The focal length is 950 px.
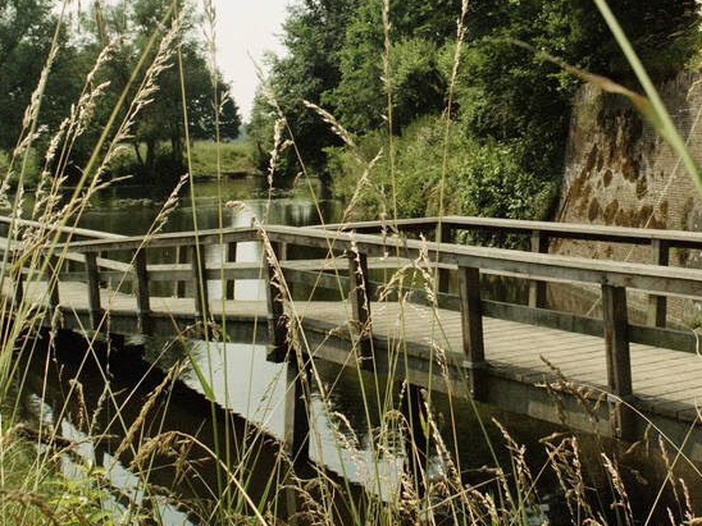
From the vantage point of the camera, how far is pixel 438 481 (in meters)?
2.24

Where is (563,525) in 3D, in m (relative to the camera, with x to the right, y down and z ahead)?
(1.32, 1.63, 5.85)

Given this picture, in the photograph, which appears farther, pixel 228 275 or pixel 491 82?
pixel 491 82

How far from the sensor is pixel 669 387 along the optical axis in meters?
4.81

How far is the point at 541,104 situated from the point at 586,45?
5.37ft

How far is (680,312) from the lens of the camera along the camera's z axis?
398 inches

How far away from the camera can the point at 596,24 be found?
12.5m

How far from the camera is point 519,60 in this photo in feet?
47.2

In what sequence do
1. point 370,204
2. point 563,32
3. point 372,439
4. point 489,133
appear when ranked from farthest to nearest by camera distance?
point 370,204 → point 489,133 → point 563,32 → point 372,439

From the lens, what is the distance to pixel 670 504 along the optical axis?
5974mm

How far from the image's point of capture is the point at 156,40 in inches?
80.4

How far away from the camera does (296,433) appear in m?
7.22

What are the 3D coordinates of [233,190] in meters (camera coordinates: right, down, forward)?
(-4.46, -2.81, 36.70)

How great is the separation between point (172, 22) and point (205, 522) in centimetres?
103

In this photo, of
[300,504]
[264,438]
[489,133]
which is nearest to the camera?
[300,504]

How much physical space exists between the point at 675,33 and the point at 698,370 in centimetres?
775

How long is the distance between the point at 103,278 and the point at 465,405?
371cm

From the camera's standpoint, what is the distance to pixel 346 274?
6.98m

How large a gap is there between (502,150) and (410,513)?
13.9 m

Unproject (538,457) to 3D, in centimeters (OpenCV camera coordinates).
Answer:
(138, 143, 692)

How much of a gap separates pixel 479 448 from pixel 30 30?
3455 cm

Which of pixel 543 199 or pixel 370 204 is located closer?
pixel 543 199

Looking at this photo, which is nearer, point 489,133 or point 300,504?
point 300,504
